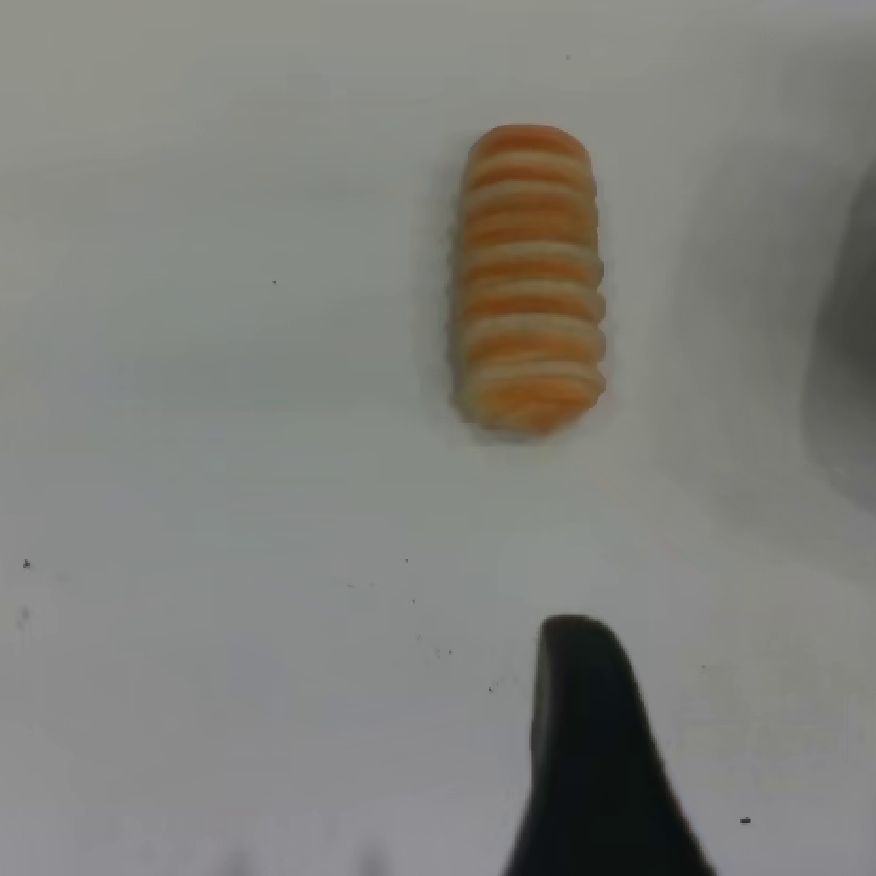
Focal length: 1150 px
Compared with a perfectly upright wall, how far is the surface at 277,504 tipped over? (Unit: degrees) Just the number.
90
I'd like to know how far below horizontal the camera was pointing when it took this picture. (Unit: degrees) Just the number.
67
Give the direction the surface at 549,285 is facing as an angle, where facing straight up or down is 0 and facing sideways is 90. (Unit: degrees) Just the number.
4
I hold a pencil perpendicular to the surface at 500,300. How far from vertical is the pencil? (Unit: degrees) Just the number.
23
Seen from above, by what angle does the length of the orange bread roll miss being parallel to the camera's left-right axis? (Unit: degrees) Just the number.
90
